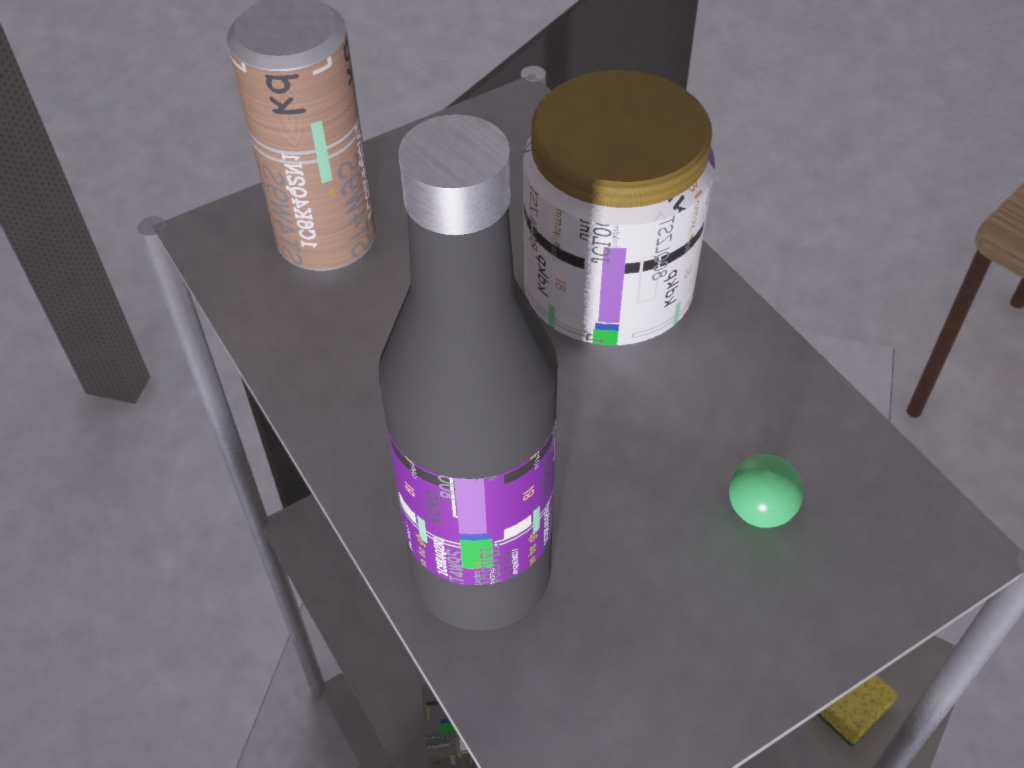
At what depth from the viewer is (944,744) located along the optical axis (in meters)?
1.755

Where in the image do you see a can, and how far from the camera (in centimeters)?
(305,129), 52.1 centimeters

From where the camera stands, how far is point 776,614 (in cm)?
47.5

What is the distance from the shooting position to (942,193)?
2507 mm

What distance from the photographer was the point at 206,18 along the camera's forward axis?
2936 mm

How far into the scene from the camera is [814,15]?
9.567ft

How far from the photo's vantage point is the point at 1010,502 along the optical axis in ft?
6.628

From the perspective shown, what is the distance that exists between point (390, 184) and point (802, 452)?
273 mm

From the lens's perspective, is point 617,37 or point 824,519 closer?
point 824,519

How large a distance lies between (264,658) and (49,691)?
0.342 meters

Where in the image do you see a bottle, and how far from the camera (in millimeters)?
[469,387], 353 millimeters

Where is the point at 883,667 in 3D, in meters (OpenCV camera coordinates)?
(0.151, 0.115, 0.463)

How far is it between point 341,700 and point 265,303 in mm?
624

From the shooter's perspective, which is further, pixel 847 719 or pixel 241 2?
pixel 241 2

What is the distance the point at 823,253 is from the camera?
7.872 feet

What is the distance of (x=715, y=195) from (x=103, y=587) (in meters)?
1.488

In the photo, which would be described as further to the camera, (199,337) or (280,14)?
(199,337)

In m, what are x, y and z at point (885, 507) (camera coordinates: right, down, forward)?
(0.166, 0.055, 0.506)

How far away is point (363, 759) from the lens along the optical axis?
3.500 feet
